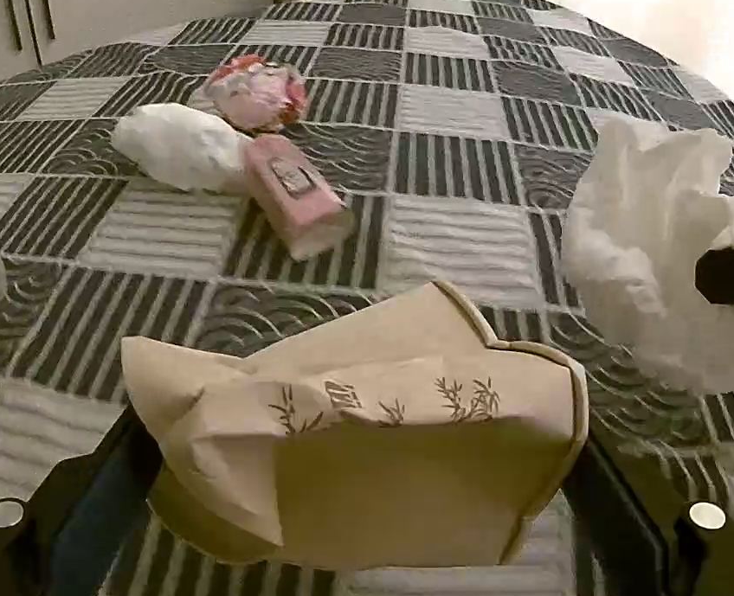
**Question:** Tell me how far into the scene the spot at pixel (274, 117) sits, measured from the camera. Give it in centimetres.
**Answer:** about 30.8 centimetres

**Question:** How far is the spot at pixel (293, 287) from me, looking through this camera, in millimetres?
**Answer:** about 235 millimetres

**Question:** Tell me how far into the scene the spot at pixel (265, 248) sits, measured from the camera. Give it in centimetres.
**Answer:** about 25.2 centimetres

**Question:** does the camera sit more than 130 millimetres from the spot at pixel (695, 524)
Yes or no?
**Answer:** no

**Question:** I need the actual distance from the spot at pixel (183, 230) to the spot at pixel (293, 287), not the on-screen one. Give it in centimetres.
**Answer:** about 7.0 centimetres

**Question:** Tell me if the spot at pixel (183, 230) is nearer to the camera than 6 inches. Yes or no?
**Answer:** no

